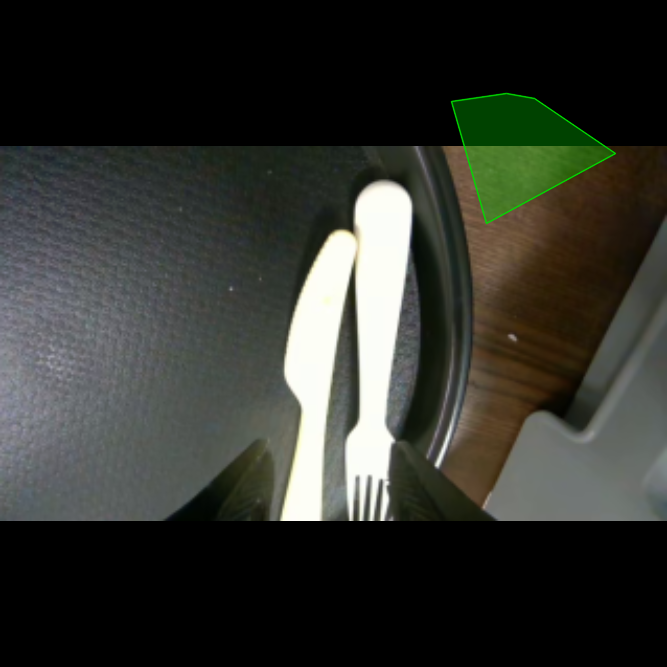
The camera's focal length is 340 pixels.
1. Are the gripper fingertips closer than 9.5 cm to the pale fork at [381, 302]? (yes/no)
yes
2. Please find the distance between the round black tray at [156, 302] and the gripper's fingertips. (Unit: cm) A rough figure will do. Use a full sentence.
The round black tray at [156, 302] sits 10 cm from the gripper's fingertips.
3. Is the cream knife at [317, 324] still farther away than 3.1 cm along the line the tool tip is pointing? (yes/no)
yes
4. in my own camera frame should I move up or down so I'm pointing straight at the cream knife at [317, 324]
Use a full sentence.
In image space, the end effector points at the cream knife at [317, 324] after moving up.
